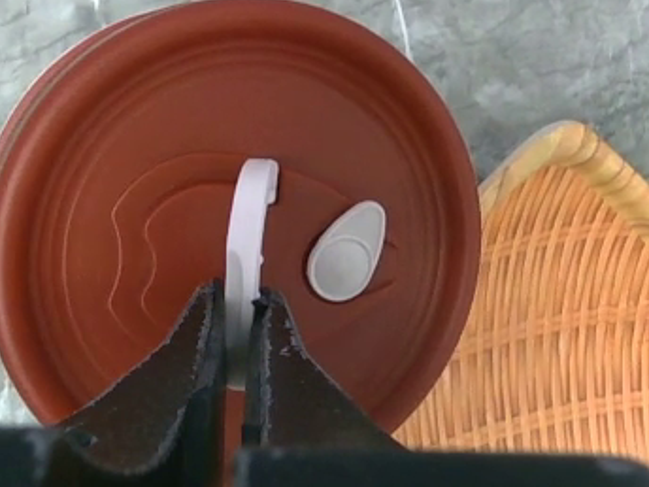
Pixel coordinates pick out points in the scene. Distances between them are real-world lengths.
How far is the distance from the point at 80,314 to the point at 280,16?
75 millimetres

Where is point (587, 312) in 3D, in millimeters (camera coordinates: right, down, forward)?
(93, 24, 268)

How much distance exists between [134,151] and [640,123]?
0.214 metres

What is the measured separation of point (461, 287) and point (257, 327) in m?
0.071

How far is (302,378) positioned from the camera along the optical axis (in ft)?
0.318

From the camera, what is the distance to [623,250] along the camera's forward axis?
253mm

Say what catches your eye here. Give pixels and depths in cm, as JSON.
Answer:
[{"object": "red-brown lid", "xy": [129, 231], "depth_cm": 15.1}]

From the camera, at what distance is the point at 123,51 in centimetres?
14.2

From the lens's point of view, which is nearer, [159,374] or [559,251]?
[159,374]

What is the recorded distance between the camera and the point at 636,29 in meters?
0.284

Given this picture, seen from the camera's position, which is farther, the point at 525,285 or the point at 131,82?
the point at 525,285

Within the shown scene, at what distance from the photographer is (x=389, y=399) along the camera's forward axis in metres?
0.179

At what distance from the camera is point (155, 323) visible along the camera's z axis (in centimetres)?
15.6

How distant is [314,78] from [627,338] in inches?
6.97

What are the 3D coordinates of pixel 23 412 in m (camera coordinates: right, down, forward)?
(-0.102, 0.057, 0.246)

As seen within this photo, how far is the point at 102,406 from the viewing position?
0.085 m

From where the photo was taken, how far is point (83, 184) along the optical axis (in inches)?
5.79
